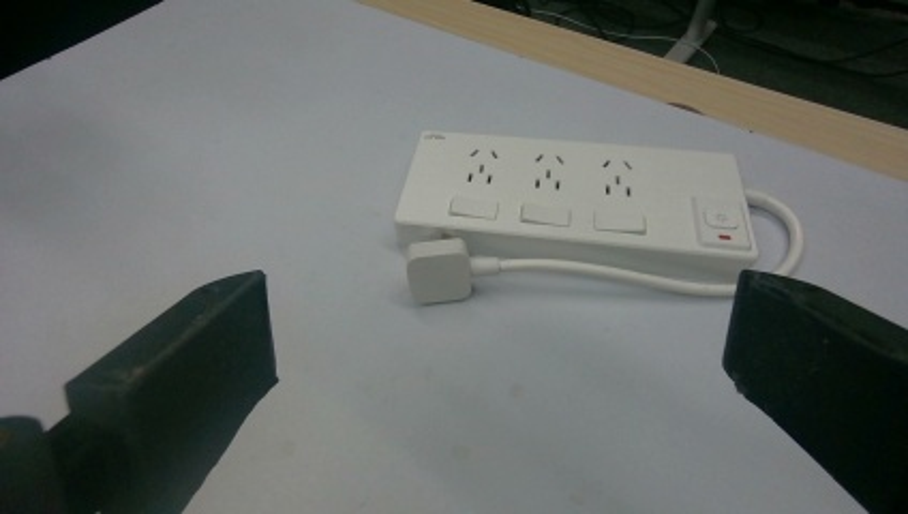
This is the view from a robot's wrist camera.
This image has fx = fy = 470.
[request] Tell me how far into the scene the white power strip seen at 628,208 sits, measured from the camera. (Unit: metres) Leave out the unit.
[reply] 0.281
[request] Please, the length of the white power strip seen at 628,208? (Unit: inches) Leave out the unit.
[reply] 8.2
